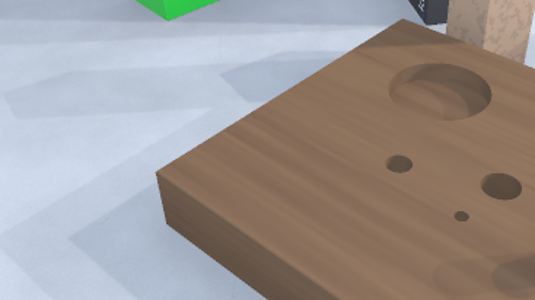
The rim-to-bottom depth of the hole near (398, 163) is 0.6 cm.
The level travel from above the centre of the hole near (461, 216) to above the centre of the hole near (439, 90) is 7.2 cm.
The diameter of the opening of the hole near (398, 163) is 1.0 cm.
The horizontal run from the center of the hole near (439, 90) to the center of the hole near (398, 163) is 5.0 cm.
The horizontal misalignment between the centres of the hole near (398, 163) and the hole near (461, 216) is 3.2 cm.
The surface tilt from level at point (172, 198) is 90°.
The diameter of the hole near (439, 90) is 4.1 cm.
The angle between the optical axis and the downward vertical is 51°.
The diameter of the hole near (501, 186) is 1.4 cm.
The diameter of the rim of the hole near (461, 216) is 0.5 cm.
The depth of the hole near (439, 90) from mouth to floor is 0.8 cm.
